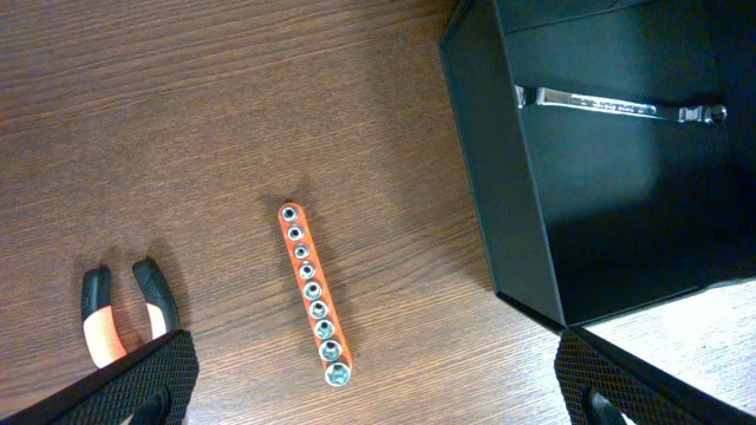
Along where the gripper points, the separation between its tips and the orange socket rail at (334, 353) is eleven centimetres.
Lining the jaws up with the orange socket rail requires a translation of three centimetres to the left and eleven centimetres down.
From the fingertips, the distance to the silver wrench comes to thirty-two centimetres.
